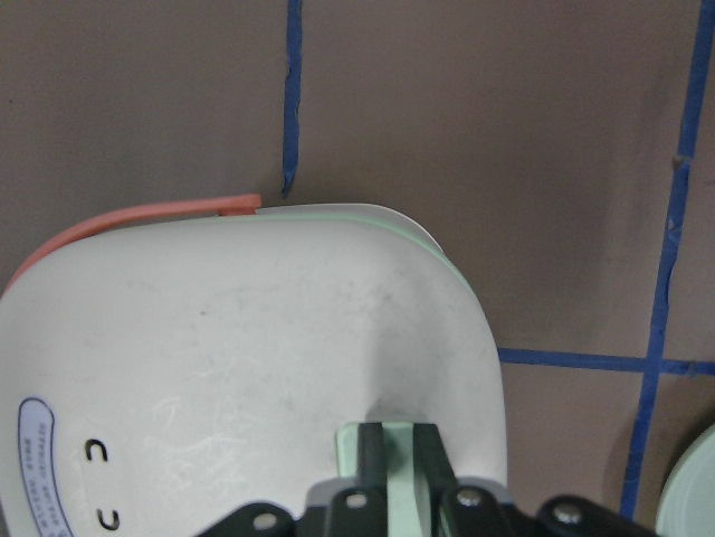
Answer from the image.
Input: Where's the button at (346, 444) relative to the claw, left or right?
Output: left
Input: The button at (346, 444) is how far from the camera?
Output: about 0.162 m
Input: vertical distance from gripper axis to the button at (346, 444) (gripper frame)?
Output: up: 0.003 m
